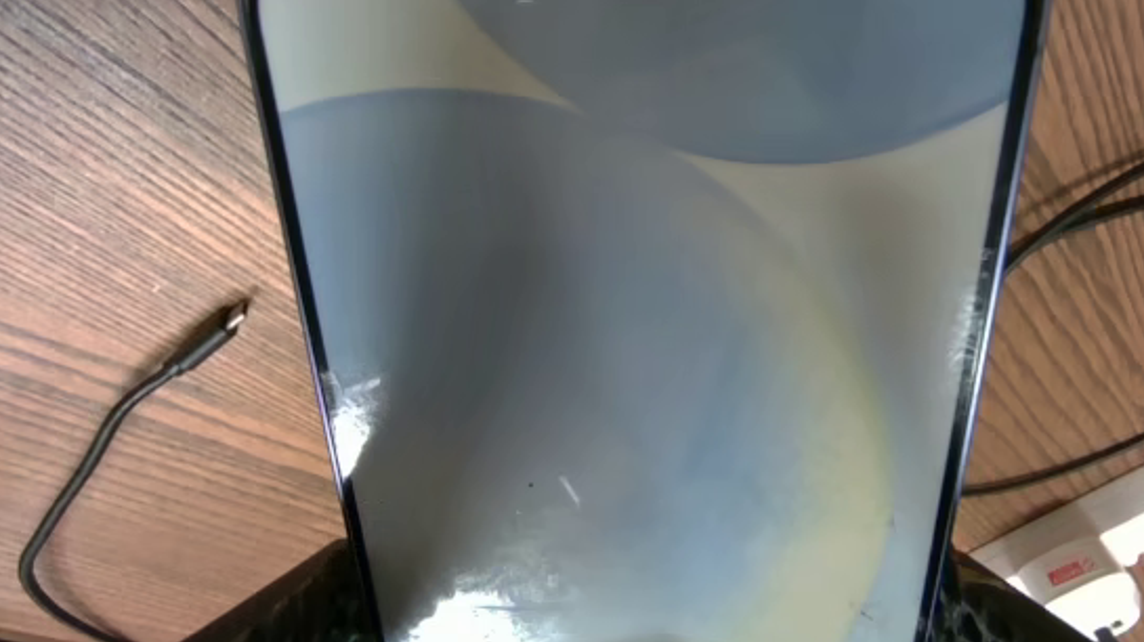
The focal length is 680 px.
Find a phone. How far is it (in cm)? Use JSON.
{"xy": [647, 170], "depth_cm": 6.7}
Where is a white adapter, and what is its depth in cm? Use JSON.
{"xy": [1063, 559], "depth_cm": 36.8}
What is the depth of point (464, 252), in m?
0.07
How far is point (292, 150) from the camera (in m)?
0.07
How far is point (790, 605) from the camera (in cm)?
8.4
